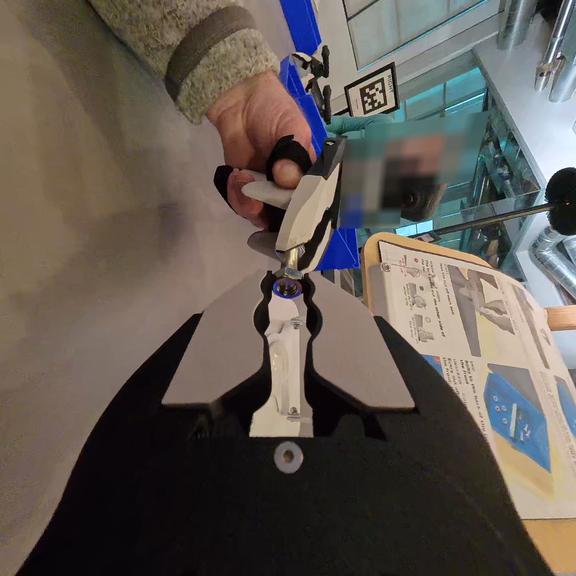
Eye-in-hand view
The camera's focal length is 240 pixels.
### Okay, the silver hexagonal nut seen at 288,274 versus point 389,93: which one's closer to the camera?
The silver hexagonal nut seen at 288,274, I think.

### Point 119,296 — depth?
Point 119,296 sits about 18.7 cm away.

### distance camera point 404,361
Approximately 7.6 cm.

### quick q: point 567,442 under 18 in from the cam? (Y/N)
Y

